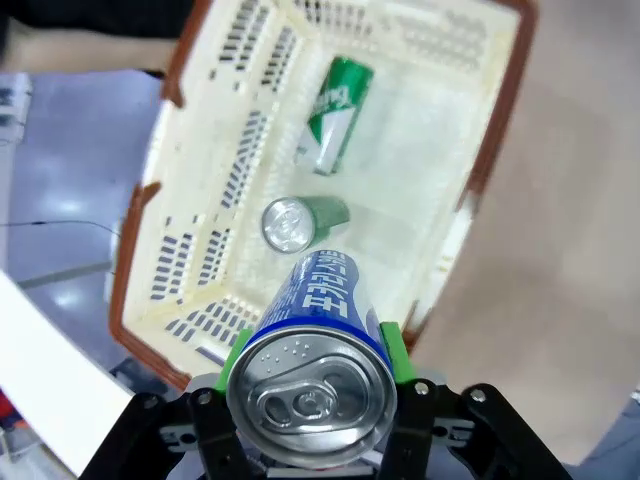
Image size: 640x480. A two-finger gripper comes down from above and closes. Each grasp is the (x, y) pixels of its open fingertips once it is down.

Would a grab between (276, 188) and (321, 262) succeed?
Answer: Yes

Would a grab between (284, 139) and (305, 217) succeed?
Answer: No

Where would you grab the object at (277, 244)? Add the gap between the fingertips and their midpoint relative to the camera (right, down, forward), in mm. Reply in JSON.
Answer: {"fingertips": [[293, 186], [307, 259]], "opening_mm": 71, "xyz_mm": [-17, -22, 344]}

